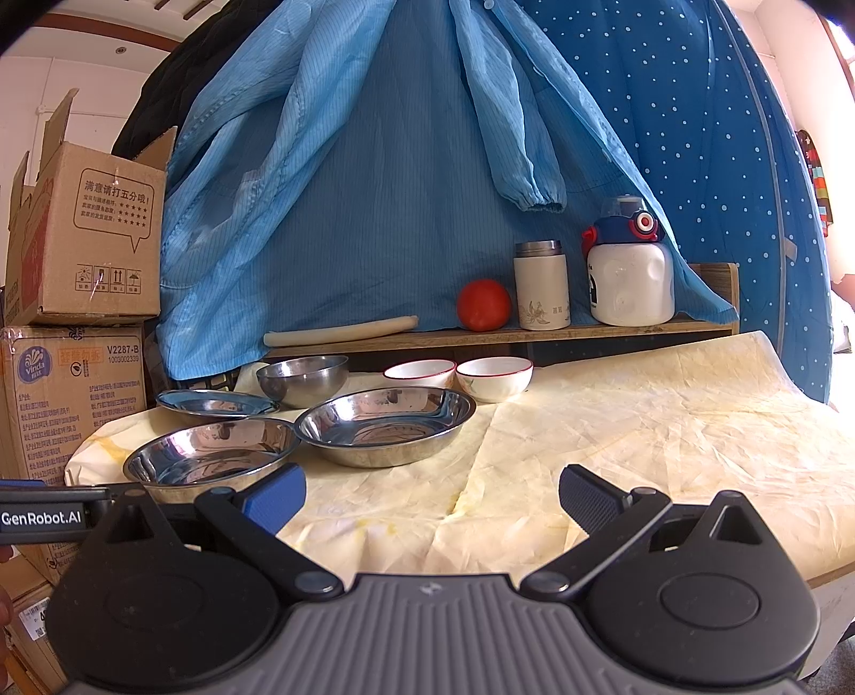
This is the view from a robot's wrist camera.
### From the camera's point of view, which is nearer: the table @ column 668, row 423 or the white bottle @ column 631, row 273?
the table

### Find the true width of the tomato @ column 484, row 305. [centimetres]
7.1 centimetres

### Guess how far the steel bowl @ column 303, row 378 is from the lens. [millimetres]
452 millimetres

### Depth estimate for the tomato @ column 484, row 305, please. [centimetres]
48.5 centimetres

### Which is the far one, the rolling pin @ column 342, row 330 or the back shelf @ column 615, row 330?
the rolling pin

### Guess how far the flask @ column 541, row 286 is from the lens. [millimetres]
448 millimetres

